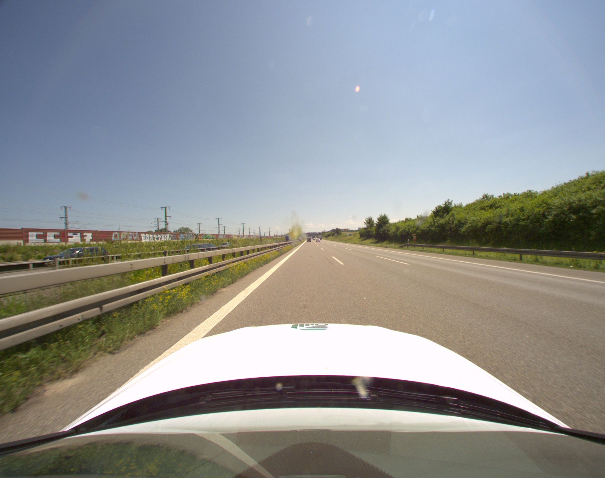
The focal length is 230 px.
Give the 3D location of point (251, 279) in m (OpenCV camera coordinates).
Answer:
(-2.13, 1.57, 8.74)

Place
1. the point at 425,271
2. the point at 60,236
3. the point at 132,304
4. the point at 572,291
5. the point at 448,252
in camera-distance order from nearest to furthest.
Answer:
the point at 132,304, the point at 572,291, the point at 425,271, the point at 448,252, the point at 60,236

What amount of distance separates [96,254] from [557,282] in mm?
13354

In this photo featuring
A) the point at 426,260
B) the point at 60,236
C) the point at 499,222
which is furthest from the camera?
the point at 60,236

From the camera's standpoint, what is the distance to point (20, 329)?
251cm

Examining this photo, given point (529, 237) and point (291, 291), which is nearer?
point (291, 291)

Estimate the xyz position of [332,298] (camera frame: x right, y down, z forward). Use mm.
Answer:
(637, 1517, 5682)

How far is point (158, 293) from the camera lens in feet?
14.5

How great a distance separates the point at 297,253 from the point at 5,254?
33.8 m

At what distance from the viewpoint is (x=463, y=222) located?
32753 millimetres

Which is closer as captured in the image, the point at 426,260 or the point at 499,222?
the point at 426,260

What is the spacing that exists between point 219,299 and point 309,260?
32.5ft

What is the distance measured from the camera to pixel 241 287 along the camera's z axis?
281 inches

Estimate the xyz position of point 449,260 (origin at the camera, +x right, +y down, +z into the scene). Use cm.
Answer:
(918, 146, 1454)

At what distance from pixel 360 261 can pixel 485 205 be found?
31954 millimetres

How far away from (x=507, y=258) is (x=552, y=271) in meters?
5.25

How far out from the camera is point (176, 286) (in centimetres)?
505

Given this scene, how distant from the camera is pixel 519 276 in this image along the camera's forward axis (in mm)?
8358

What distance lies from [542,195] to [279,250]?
28.2 meters

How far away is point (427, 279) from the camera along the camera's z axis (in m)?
7.97

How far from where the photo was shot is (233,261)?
9.86 meters

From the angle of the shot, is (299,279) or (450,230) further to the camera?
(450,230)

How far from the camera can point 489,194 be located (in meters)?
37.8
